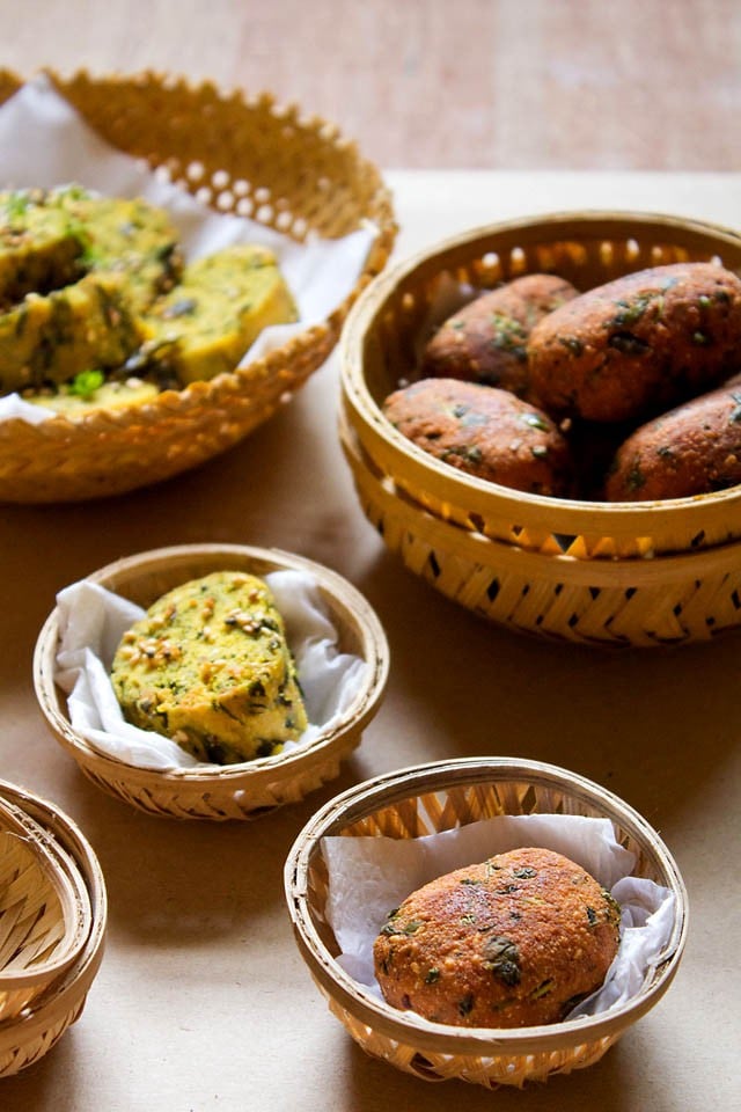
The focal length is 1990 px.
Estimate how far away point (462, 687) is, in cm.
62.1
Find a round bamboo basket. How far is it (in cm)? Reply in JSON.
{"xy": [438, 813], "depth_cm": 54.2}
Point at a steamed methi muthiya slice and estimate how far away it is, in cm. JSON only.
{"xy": [213, 671], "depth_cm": 56.3}
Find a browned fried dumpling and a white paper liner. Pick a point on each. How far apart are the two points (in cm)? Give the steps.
Browned fried dumpling: pixel (499, 943), depth ≈ 49.0 cm
White paper liner: pixel (442, 853), depth ≈ 53.8 cm
Offset across the image ≈ 1.9 cm
Depth offset = 53.8 - 49.0 = 4.8 cm
Total distance = √(offset across the image² + depth offset²) = √(1.9² + 4.8²) = 5.2 cm
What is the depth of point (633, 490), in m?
0.59
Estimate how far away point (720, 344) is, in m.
0.60
